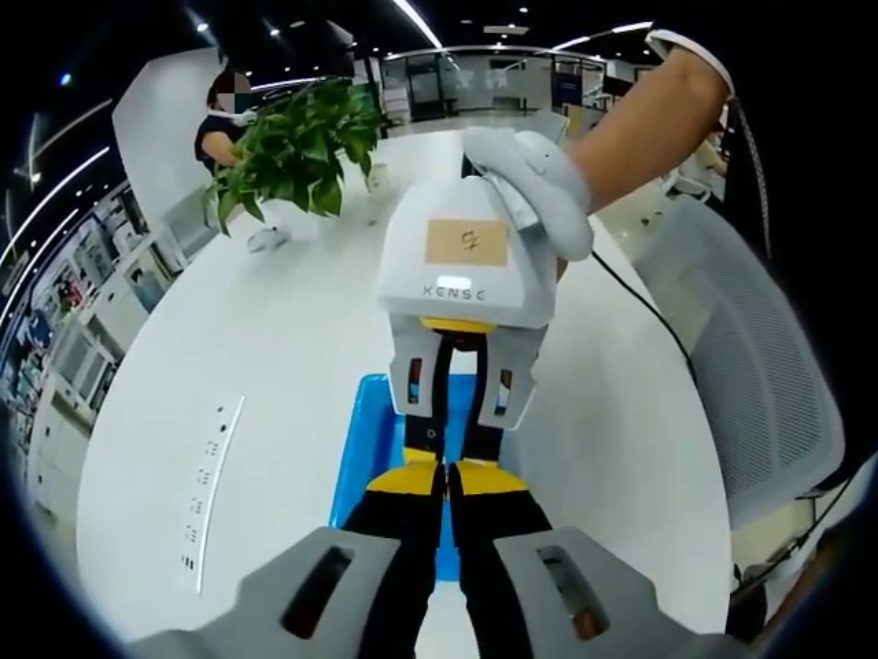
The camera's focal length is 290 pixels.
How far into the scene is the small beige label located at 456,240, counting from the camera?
The depth is 8.8 cm.

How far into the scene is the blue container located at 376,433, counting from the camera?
The depth is 26.0 cm.

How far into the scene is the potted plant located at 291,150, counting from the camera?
The depth is 36.0 cm.

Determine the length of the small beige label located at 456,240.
It's about 2.5 cm long.

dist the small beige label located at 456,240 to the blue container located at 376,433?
Best guess: 22.5 cm.

